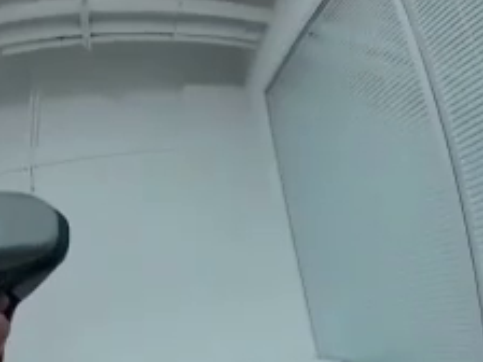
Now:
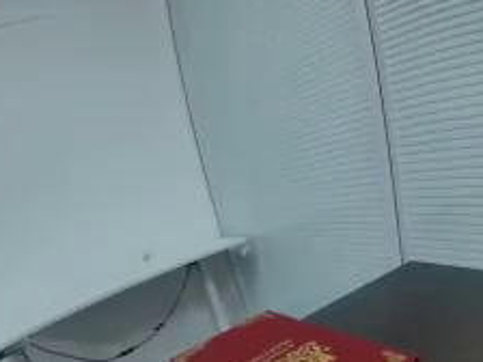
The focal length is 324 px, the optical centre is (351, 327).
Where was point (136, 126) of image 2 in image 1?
[246, 254]
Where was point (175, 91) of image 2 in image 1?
[279, 225]
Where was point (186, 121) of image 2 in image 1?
[289, 252]
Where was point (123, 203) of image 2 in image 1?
[231, 321]
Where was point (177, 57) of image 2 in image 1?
[281, 195]
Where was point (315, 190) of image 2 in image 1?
[408, 324]
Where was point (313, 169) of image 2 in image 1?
[406, 304]
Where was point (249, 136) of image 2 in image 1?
[346, 271]
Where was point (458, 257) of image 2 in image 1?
out of view
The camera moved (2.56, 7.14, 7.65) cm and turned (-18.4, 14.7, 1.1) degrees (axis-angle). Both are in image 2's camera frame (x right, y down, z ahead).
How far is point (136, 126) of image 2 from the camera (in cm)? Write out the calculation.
Same point in image 1: (246, 254)
Lens distortion: too large to triangulate
Depth by eye ~ 117.4 cm
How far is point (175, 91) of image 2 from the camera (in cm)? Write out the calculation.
Same point in image 1: (279, 225)
Lens distortion: too large to triangulate
Depth by eye ~ 121.4 cm
